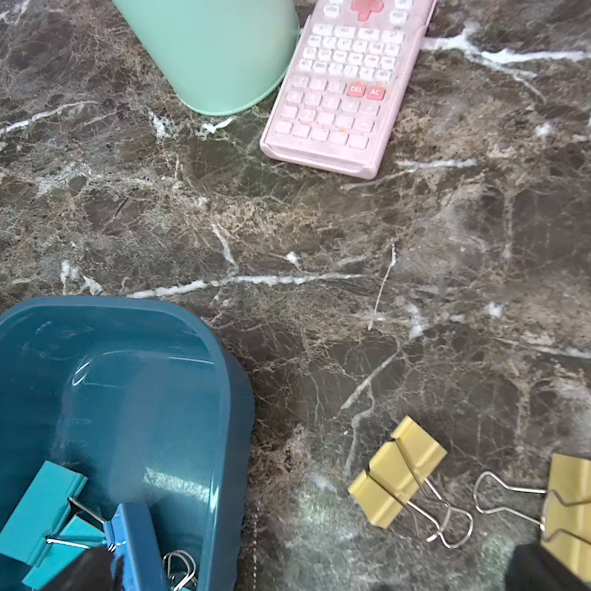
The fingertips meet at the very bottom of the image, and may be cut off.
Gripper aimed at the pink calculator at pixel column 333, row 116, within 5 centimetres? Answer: No
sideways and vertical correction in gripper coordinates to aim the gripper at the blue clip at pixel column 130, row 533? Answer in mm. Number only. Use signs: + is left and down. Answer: [98, 102]
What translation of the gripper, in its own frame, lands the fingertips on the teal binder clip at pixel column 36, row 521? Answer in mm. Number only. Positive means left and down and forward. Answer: [160, 110, 107]
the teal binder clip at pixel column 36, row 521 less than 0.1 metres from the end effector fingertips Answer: No
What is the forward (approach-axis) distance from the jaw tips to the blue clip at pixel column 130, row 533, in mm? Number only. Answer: 93
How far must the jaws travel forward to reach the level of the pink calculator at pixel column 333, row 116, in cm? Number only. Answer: 22.8
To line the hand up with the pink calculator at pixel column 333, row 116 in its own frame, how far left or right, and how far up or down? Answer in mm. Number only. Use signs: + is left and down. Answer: [-14, -89]
